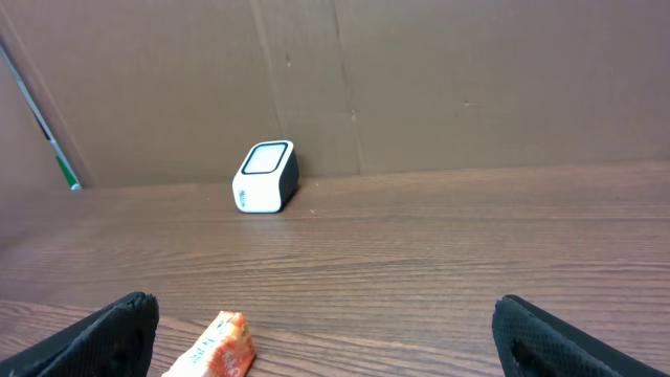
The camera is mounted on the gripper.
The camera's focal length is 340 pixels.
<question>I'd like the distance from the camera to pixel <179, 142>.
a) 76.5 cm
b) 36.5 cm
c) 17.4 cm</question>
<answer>a</answer>
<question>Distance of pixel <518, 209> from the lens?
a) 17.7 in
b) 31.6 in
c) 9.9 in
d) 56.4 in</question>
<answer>a</answer>
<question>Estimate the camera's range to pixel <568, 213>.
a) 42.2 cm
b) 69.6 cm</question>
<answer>a</answer>
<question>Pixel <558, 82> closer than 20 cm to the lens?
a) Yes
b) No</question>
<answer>b</answer>
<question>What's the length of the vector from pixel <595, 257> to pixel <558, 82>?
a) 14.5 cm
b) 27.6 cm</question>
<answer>b</answer>
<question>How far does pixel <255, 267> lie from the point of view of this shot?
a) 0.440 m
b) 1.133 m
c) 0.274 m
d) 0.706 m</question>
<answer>a</answer>
